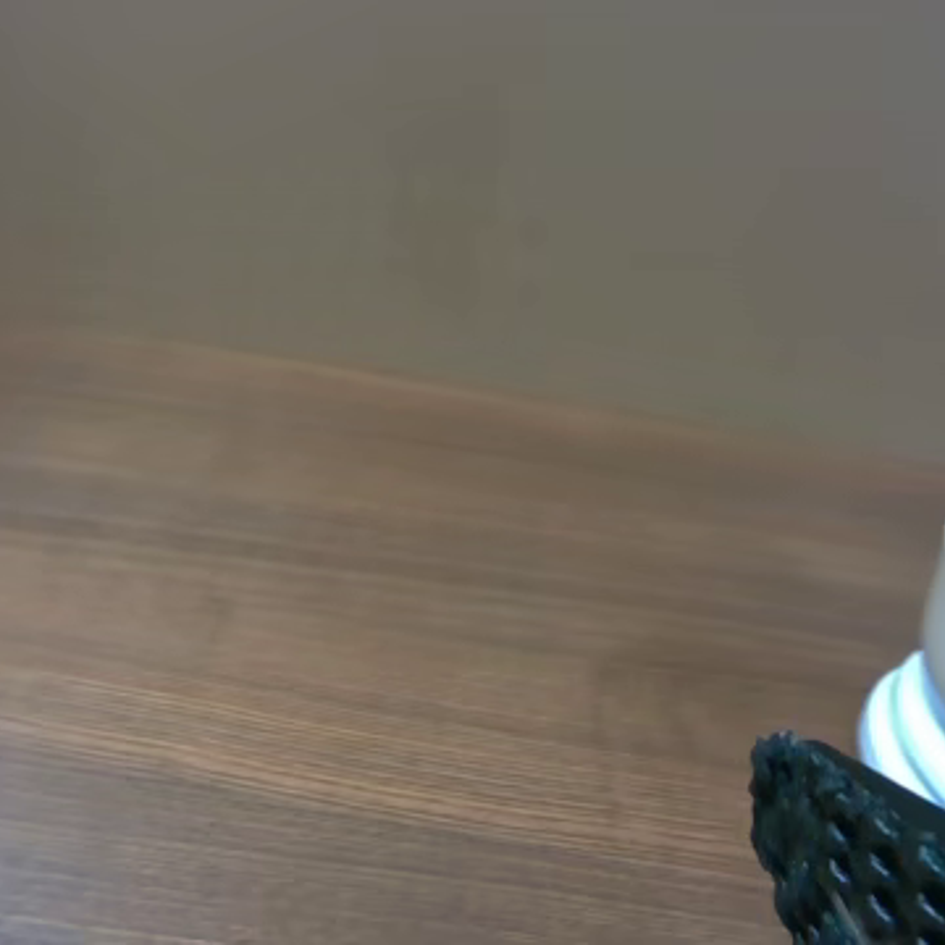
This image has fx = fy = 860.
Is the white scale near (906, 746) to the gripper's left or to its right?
right
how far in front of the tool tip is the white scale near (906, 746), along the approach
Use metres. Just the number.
0.170
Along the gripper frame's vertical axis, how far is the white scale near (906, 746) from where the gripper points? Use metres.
down: 0.159
